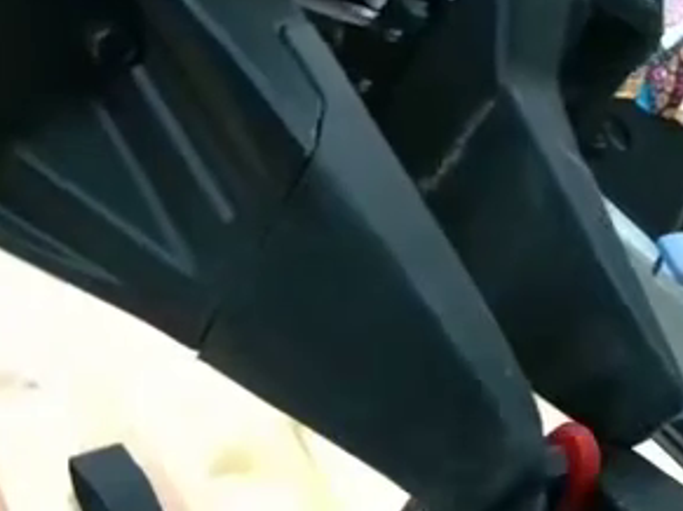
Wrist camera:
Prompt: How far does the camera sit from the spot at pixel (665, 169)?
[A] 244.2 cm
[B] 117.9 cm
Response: A

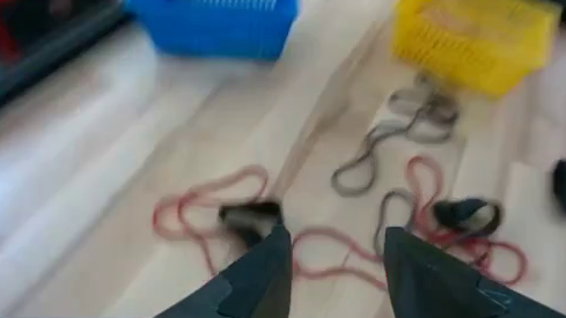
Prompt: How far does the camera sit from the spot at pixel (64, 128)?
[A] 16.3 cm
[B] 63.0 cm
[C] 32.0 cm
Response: C

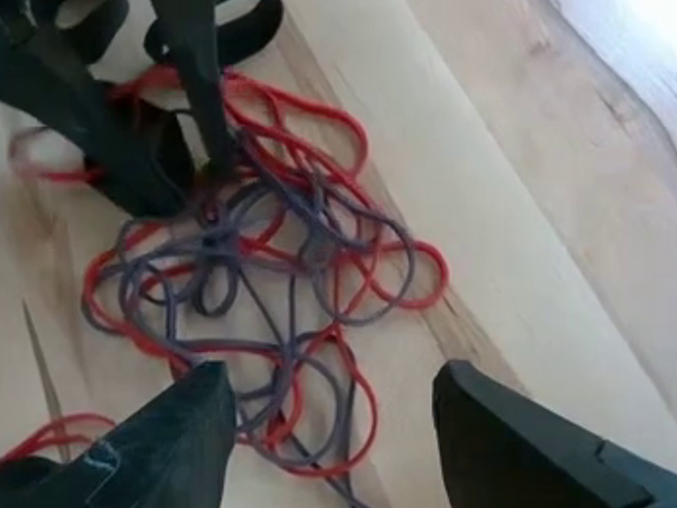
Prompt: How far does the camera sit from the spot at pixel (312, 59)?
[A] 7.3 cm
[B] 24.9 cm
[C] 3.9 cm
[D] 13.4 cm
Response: B

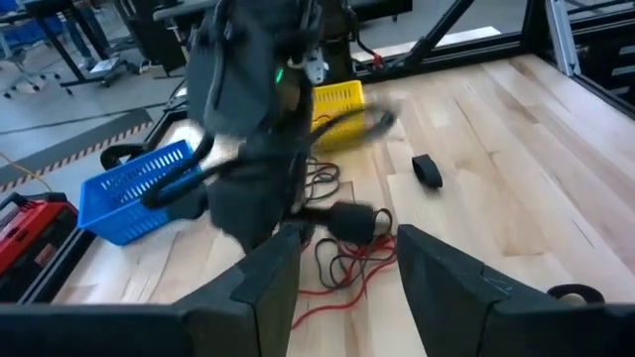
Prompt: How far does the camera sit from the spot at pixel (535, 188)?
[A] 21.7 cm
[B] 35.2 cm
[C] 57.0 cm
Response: B

